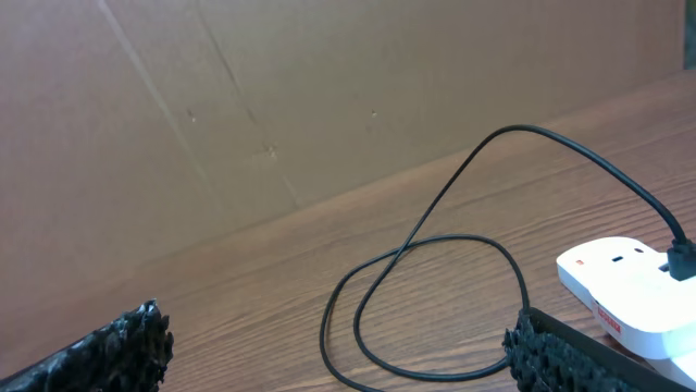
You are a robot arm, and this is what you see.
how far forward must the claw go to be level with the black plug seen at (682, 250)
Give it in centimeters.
Something like 9.6cm.

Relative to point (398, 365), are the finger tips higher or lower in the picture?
The finger tips are higher in the picture.

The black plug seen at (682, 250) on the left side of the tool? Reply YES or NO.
NO.

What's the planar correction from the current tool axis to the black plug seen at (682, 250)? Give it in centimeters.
You'd move 19.0cm to the right and 4.0cm down.

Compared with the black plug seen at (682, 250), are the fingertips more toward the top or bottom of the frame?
The fingertips are nearer the bottom of the frame than the black plug seen at (682, 250).

